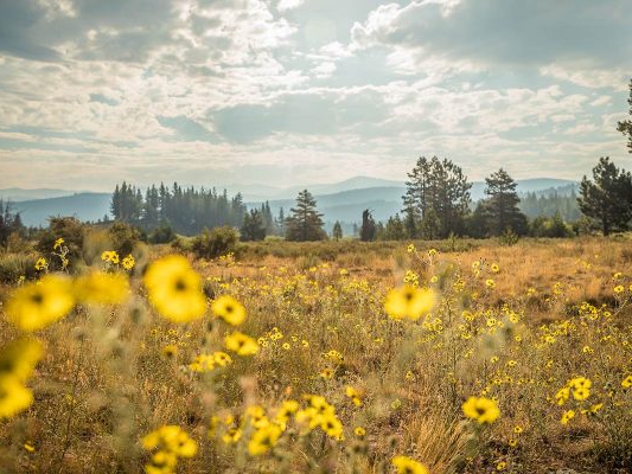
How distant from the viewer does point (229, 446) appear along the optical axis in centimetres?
228

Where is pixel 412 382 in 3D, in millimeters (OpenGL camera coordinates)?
(1010, -1532, -4428)

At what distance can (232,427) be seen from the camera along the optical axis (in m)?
1.90

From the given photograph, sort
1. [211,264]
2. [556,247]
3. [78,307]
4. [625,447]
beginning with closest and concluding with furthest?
1. [625,447]
2. [78,307]
3. [211,264]
4. [556,247]

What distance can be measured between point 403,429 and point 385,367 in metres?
0.81

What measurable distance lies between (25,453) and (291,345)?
2.84m

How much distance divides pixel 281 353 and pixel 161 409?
1.59 meters

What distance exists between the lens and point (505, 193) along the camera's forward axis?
55201mm

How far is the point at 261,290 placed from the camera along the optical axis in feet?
25.9

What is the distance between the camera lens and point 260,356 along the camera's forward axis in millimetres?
4442

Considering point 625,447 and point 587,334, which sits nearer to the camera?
point 625,447

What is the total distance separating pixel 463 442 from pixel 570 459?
34.9 inches

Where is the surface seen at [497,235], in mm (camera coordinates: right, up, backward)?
(23290, 219, -54317)

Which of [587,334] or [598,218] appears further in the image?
[598,218]

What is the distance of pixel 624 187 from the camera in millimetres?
42773

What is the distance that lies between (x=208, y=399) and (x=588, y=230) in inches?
2295

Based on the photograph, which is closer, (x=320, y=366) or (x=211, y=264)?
(x=320, y=366)

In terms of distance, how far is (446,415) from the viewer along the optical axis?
137 inches

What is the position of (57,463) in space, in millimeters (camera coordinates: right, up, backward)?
(-1545, -1358, -2452)

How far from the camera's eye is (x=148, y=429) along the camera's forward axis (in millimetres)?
2748

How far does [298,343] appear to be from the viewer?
489cm

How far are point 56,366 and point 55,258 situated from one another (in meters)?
8.16

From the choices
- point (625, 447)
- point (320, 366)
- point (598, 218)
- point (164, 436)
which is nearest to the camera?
point (164, 436)
